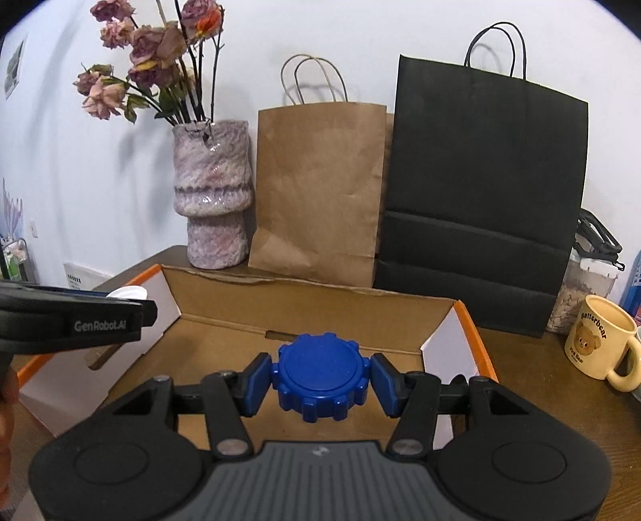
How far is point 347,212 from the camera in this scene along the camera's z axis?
40.1cm

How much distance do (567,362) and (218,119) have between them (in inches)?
27.00

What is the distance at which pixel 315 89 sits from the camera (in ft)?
1.32

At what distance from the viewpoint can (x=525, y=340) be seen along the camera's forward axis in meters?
0.33

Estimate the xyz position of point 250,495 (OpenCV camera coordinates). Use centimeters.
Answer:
(-1.2, 3.6, 4.1)

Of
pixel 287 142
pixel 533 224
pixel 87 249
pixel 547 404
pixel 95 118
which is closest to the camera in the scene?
pixel 547 404

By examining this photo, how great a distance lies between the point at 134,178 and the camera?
1.937 feet

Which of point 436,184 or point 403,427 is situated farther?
point 436,184

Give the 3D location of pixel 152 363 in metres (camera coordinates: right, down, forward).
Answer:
(-0.176, 0.076, 0.264)

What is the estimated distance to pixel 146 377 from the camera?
0.25 m

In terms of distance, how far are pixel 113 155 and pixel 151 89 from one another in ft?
1.04

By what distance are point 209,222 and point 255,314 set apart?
0.691ft

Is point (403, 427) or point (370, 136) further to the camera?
point (370, 136)

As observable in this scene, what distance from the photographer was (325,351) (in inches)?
5.72

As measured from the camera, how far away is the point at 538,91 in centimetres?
22.0

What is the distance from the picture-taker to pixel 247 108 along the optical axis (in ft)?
1.46

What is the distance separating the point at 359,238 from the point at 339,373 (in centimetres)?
29.9

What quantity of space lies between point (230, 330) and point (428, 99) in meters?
0.35

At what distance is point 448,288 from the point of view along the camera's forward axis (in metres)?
0.36

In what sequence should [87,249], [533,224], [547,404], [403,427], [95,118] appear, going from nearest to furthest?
[403,427] → [547,404] → [533,224] → [95,118] → [87,249]

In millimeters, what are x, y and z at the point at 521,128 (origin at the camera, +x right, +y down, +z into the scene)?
(231, -187, 250)

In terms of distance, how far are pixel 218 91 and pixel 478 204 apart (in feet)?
1.59

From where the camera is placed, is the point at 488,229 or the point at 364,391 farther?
the point at 488,229
